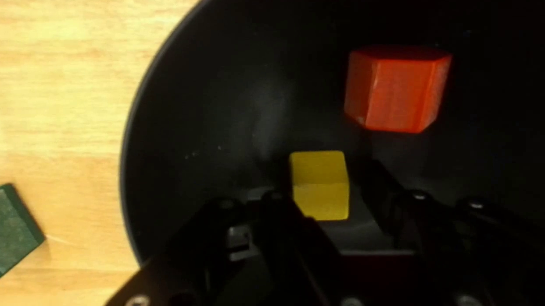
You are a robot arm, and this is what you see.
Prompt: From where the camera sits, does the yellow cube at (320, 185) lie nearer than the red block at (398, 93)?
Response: No.

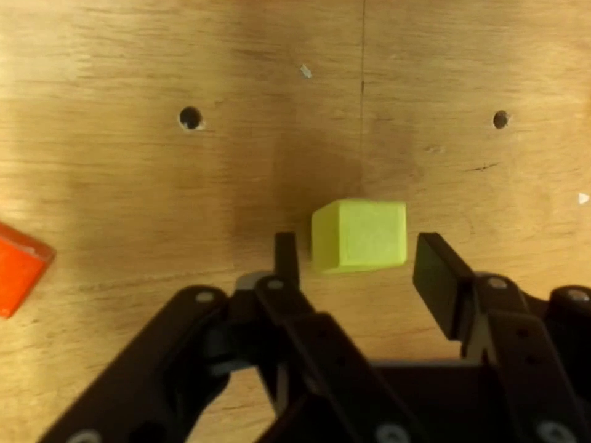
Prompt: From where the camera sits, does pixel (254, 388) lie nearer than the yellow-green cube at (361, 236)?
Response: No.

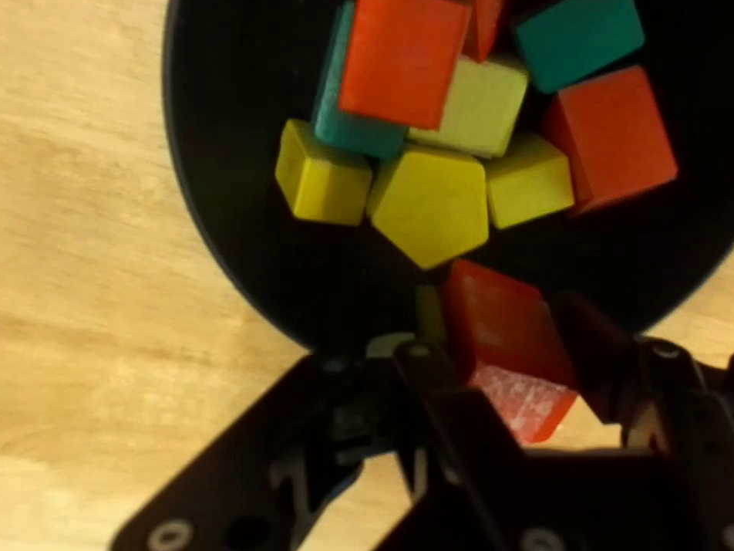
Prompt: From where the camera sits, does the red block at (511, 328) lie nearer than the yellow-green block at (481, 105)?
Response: Yes.

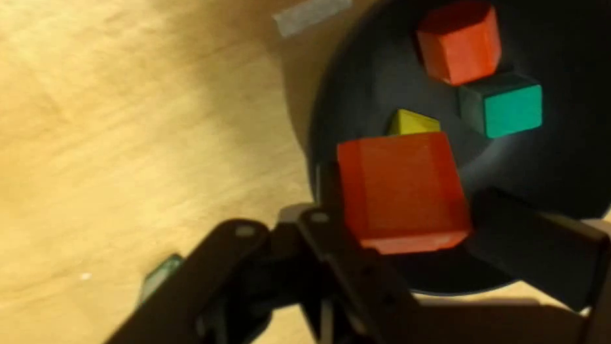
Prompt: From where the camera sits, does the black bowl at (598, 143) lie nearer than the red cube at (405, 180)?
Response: No.

